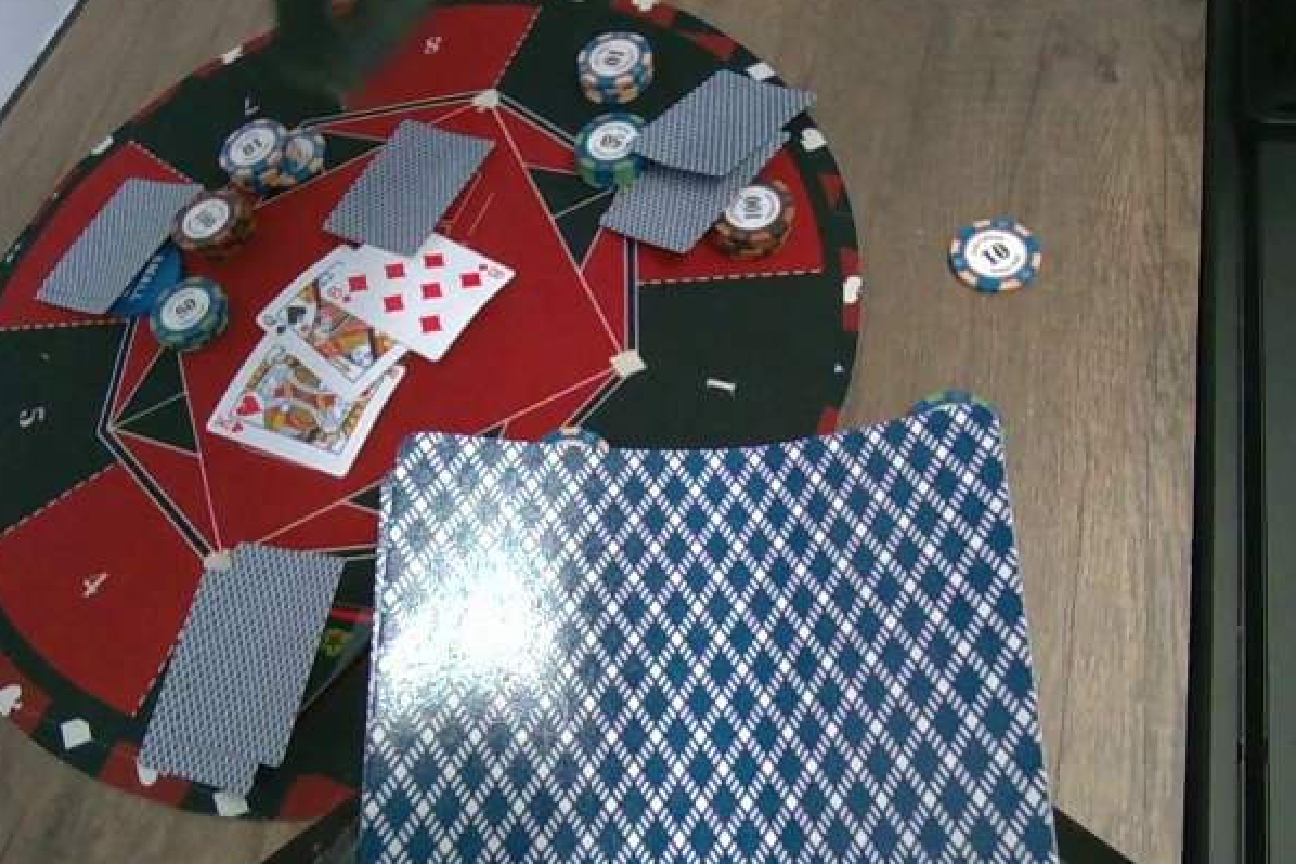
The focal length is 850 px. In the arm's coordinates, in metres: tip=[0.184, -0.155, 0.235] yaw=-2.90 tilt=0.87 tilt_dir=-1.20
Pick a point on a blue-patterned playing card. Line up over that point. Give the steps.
Blue-patterned playing card: at (705, 765)
Where the gripper would land: (692, 821)
Gap right in the image ~ 0.006 m
Gap up in the image ~ 0.003 m
Image right, in the arm's axes = (cos(yaw), sin(yaw)) = (cos(-2.90), sin(-2.90)) = (-0.971, -0.239)
Image up, in the arm's axes = (-sin(yaw), cos(yaw)) = (0.239, -0.971)
Move = gap right * image right + gap up * image up = 0.006 * (-0.971, -0.239) + 0.003 * (0.239, -0.971) = (-0.005, -0.004) m
Target = tip + move = (0.184, -0.155) + (-0.005, -0.004) = (0.179, -0.159) m
Distance to move = sqrt((-0.005)**2 + (-0.004)**2) = 0.006 m
Already lined up (within 0.02 m)? 0.006 < 0.02, so yes
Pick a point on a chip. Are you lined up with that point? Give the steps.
Chip: at (993, 256)
Where the gripper would land: (692, 821)
Gap right in the image ~ 0.107 m
Gap up in the image ~ 0.257 m
Image right, in the arm's axes = (cos(yaw), sin(yaw)) = (cos(-2.90), sin(-2.90)) = (-0.971, -0.239)
Image up, in the arm's axes = (-sin(yaw), cos(yaw)) = (0.239, -0.971)
Move = gap right * image right + gap up * image up = 0.107 * (-0.971, -0.239) + 0.257 * (0.239, -0.971) = (-0.042, -0.275) m
Target = tip + move = (0.184, -0.155) + (-0.042, -0.275) = (0.142, -0.430) m
Distance to move = sqrt((-0.042)**2 + (-0.275)**2) = 0.278 m
Lined up (within 0.02 m)? 0.278 >= 0.02, so no
